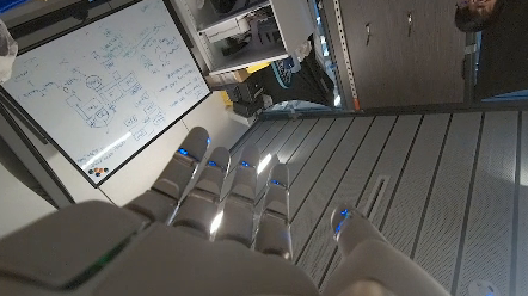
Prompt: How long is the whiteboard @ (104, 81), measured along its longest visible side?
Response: Approx. 111.2 cm.

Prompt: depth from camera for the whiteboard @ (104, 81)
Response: Approx. 170.7 cm.

